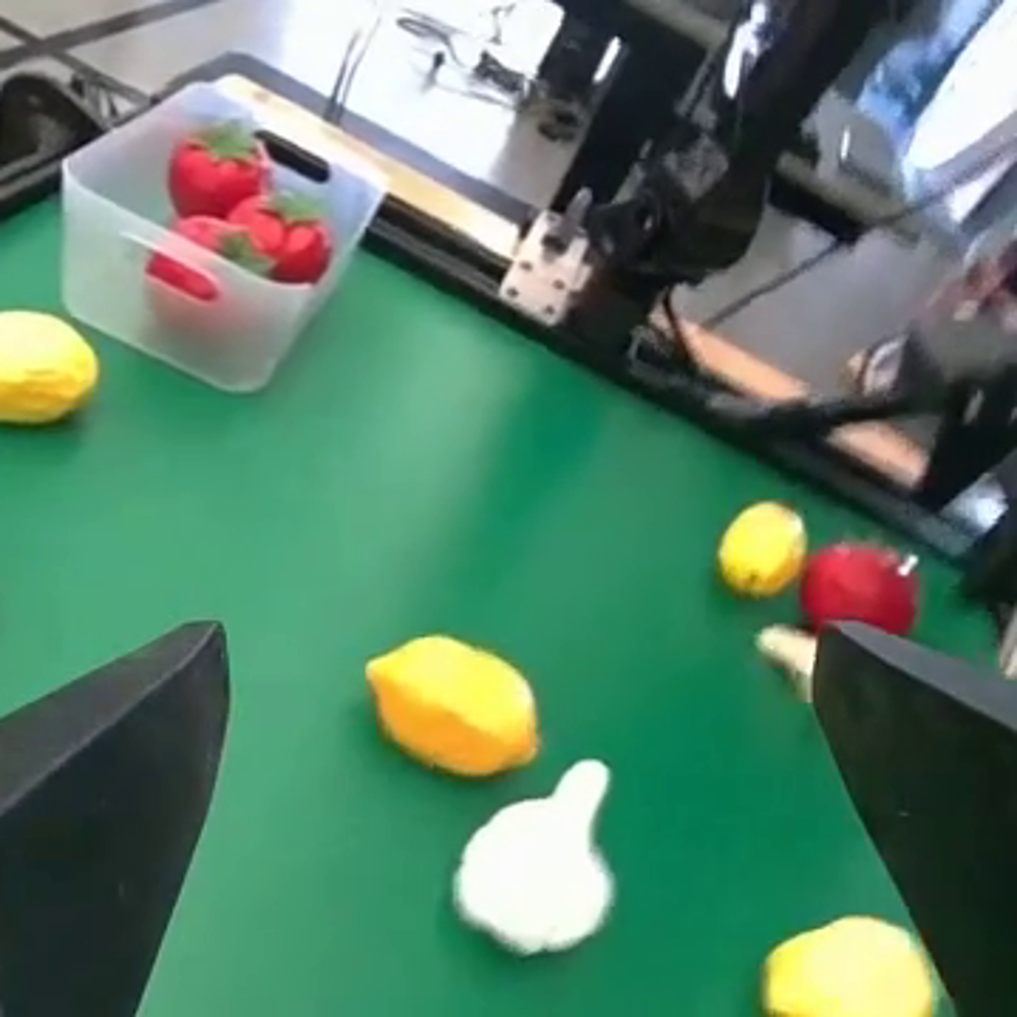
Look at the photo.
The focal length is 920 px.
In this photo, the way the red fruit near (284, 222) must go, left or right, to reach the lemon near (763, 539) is right.
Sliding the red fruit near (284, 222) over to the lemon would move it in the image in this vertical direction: down.
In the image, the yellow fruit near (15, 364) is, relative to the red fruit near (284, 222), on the left.
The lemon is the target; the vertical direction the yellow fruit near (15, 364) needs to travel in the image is down.
